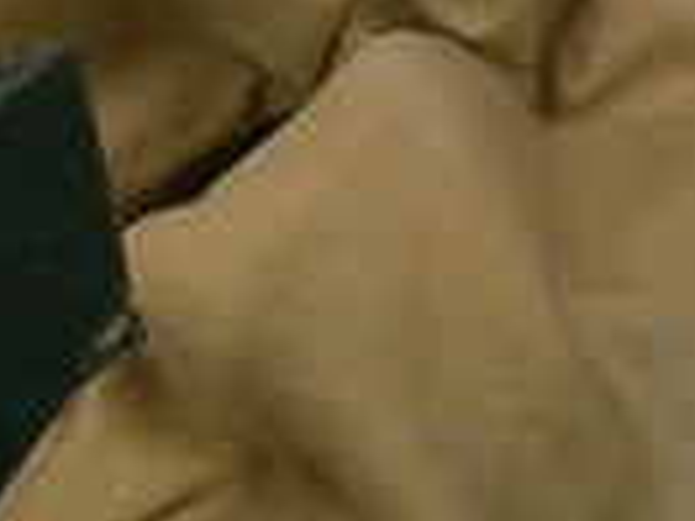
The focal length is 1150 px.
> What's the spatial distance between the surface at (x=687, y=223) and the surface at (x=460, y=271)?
3.8 cm
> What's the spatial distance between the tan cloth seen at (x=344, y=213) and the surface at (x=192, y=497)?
4.1 cm
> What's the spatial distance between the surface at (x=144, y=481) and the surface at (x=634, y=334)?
6.2 cm
